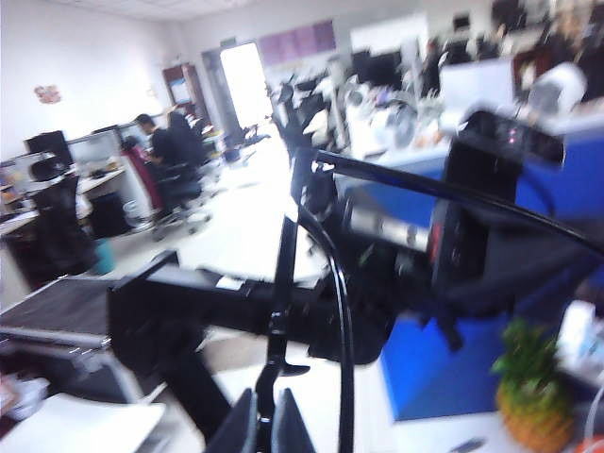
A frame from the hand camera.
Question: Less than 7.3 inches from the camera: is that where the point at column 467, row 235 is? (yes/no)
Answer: No.

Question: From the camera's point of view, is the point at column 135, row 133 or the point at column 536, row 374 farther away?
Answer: point at column 135, row 133

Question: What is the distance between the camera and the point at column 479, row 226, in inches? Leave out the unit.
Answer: 9.4

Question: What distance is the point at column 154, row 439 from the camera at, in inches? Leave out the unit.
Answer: 68.8

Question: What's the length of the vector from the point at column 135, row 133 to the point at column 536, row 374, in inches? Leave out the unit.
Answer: 184.0

